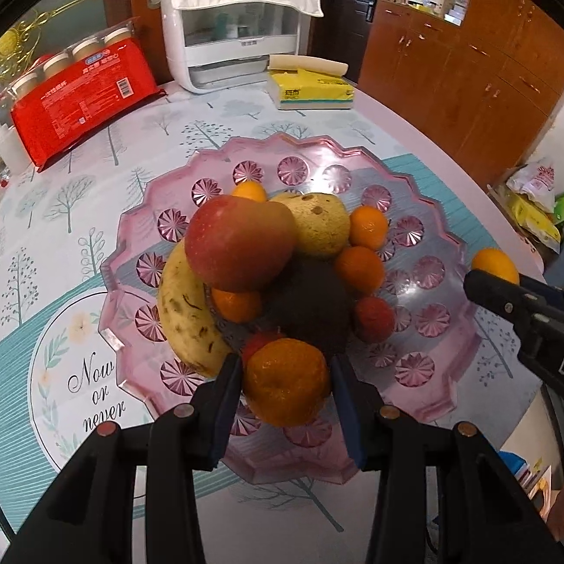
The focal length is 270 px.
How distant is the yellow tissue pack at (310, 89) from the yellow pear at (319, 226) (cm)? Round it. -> 33 cm
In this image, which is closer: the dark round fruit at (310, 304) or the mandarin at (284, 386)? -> the mandarin
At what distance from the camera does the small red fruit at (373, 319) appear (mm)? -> 177 mm
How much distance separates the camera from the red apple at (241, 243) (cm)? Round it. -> 14 cm
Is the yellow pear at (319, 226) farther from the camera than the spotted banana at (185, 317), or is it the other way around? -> the yellow pear
